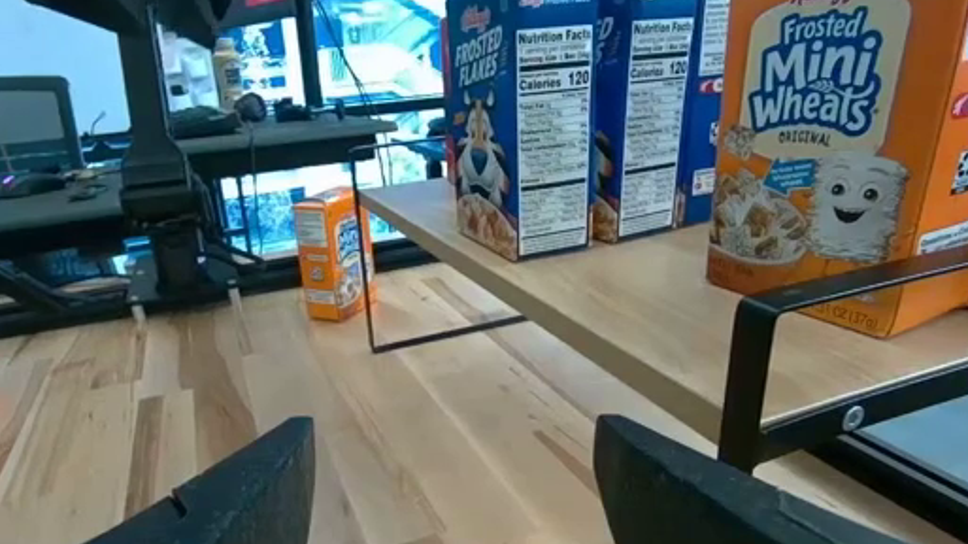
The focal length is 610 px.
Question: Is the orange box at (859, 82) less than 7 cm from the gripper's fingertips?
Answer: no

Question: Please give the horizontal and the vertical move that line up the jaws with the blue box at (519, 38). Round it.
Answer: Move the gripper 4 cm to the right and 8 cm up.

Question: What distance along the pointing axis separates the jaws from the blue box at (519, 38)? Round it.
Answer: 18 cm forward.

